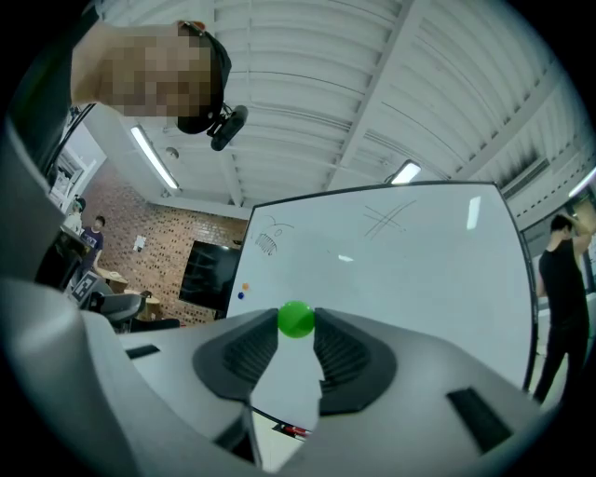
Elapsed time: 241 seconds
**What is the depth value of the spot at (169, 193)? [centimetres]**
242 centimetres

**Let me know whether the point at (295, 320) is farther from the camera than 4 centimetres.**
Yes

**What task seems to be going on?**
The gripper seems to be moving a round green object at a whiteboard, perhaps to place it there.

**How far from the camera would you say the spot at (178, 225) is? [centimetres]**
225 centimetres

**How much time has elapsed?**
241 seconds have elapsed.

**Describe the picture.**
A fisheye view from a gripper holding a round green object in front of a large whiteboard, with several people around the room and a white beamed ceiling above.

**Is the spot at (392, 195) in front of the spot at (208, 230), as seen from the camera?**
Yes

